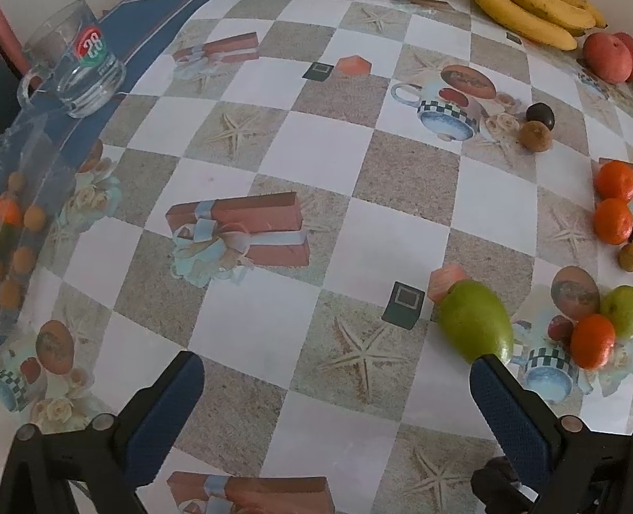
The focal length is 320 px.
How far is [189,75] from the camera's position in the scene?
0.256 m

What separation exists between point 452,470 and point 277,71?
1.074ft

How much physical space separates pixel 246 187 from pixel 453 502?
24.6 centimetres

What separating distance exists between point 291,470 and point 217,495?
4.7cm

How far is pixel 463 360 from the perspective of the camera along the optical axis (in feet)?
0.555

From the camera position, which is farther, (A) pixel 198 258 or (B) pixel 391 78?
(B) pixel 391 78

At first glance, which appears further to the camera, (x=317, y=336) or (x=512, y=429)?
(x=317, y=336)

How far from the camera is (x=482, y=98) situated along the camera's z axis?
0.749 feet

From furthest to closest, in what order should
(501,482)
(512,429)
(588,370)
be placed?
(588,370), (501,482), (512,429)

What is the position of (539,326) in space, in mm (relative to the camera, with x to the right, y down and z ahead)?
(145, 46, 170)

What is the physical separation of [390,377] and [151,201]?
20.3 centimetres

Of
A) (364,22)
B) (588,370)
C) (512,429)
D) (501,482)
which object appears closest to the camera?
(512,429)

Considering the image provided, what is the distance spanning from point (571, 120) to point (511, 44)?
115 millimetres

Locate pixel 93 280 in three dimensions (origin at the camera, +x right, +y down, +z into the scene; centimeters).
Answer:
(-16.9, 1.7, 19.9)

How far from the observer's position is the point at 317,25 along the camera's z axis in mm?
264

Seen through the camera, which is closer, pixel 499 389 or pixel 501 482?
pixel 499 389

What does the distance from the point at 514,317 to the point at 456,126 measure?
5.89 inches

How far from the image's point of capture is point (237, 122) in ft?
0.757

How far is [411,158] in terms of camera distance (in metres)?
0.211

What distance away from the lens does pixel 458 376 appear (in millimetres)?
166

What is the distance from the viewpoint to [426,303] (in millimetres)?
181

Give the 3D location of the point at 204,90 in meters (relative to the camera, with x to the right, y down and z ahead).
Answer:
(-0.102, -0.149, 0.247)

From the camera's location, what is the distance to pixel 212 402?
170 millimetres
